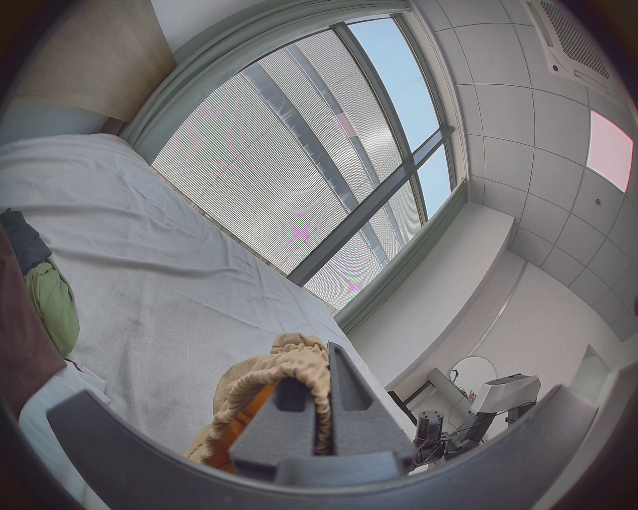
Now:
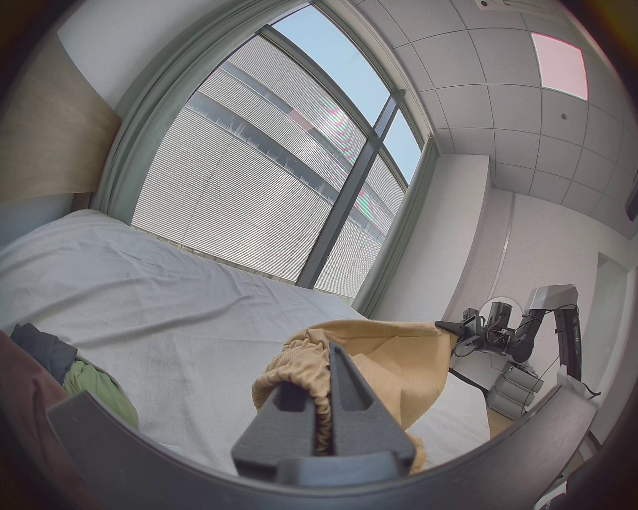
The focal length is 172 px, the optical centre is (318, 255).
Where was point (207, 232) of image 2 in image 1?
[220, 197]
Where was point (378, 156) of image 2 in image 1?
[407, 182]
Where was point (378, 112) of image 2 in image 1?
[422, 140]
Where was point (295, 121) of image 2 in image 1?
[341, 124]
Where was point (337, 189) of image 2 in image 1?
[358, 201]
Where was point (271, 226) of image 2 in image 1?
[282, 213]
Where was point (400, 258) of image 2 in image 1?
[396, 288]
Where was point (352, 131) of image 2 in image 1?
[391, 150]
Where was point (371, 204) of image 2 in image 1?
[386, 226]
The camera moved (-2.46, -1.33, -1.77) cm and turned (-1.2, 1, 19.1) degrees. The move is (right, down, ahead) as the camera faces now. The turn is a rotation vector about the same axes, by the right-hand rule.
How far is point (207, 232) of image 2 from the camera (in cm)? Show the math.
Match in image 1: (220, 197)
Lens distortion: too large to triangulate
Estimated depth ~ 97.8 cm
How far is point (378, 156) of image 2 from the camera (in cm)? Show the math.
Match in image 1: (407, 182)
Lens distortion: too large to triangulate
Estimated depth ~ 162.8 cm
